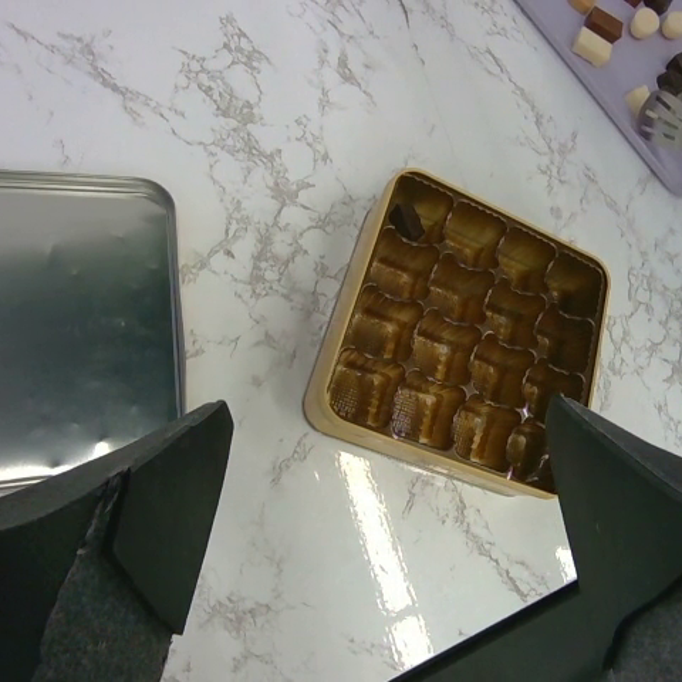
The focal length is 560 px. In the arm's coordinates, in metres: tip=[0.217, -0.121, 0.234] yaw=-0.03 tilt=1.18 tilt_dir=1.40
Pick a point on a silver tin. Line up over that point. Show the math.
Silver tin: pixel (50, 327)
Where the gripper would land: (270, 464)
Gap right in the picture ~ -0.134 m
Gap up in the picture ~ 0.075 m
Picture right, in the arm's axes = (cos(yaw), sin(yaw)) = (cos(-0.03), sin(-0.03)) = (1.000, -0.030)
Picture up, in the arm's axes = (-sin(yaw), cos(yaw)) = (0.030, 1.000)
Move = gap right * picture right + gap up * picture up = -0.134 * (1.000, -0.030) + 0.075 * (0.030, 1.000) = (-0.132, 0.079) m
Target = tip + move = (0.217, -0.121) + (-0.132, 0.079) = (0.085, -0.042) m
Distance to move = sqrt((-0.132)**2 + 0.079**2) = 0.154 m
Already lined up (within 0.02 m)? 0.154 >= 0.02, so no
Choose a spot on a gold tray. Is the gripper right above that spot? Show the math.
Gold tray: pixel (341, 426)
Where the gripper would land: (270, 464)
Gap right in the picture ~ 0.032 m
Gap up in the picture ~ 0.019 m
Picture right, in the arm's axes = (cos(yaw), sin(yaw)) = (cos(-0.03), sin(-0.03)) = (1.000, -0.030)
Picture up, in the arm's axes = (-sin(yaw), cos(yaw)) = (0.030, 1.000)
Move = gap right * picture right + gap up * picture up = 0.032 * (1.000, -0.030) + 0.019 * (0.030, 1.000) = (0.033, 0.018) m
Target = tip + move = (0.217, -0.121) + (0.033, 0.018) = (0.250, -0.103) m
Distance to move = sqrt(0.033**2 + 0.018**2) = 0.038 m
Lined up (within 0.02 m)? 0.038 >= 0.02, so no
